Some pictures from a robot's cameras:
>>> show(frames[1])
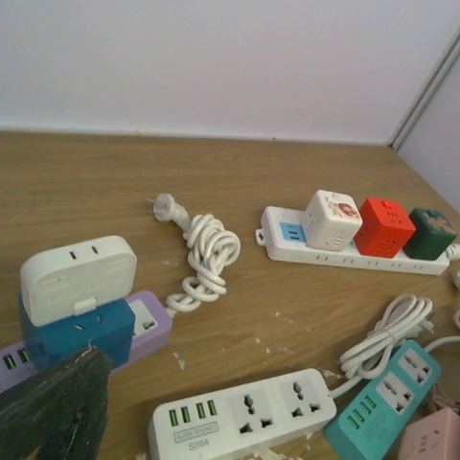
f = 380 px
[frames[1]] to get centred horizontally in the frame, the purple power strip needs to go right.
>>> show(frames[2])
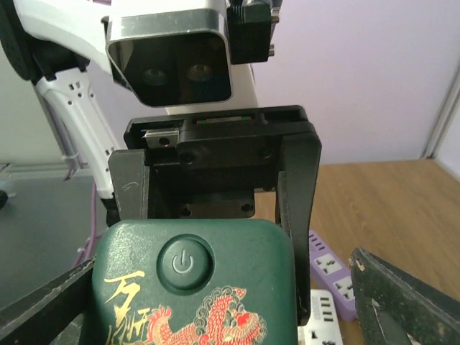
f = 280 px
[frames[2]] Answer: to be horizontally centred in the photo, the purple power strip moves left.
